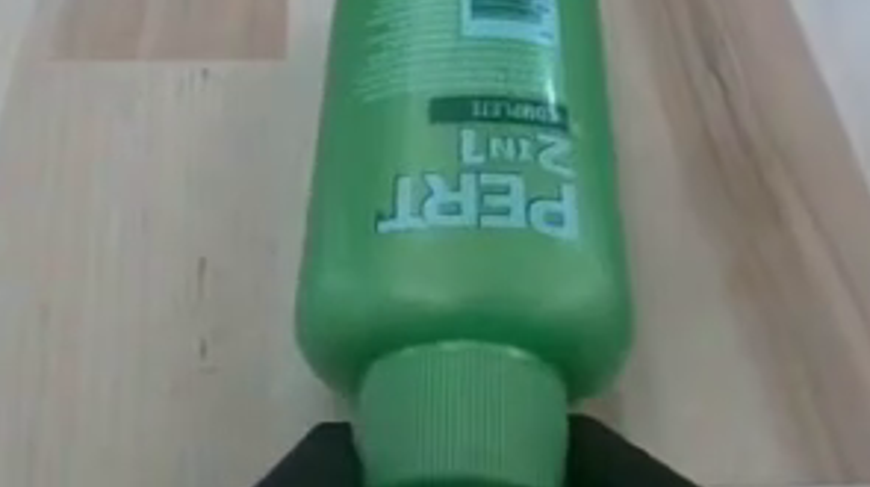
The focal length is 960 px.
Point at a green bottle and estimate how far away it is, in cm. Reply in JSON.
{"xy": [467, 311], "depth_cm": 9.6}
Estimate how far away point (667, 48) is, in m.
0.161
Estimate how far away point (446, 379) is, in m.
0.094
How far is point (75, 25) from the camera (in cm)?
16.1
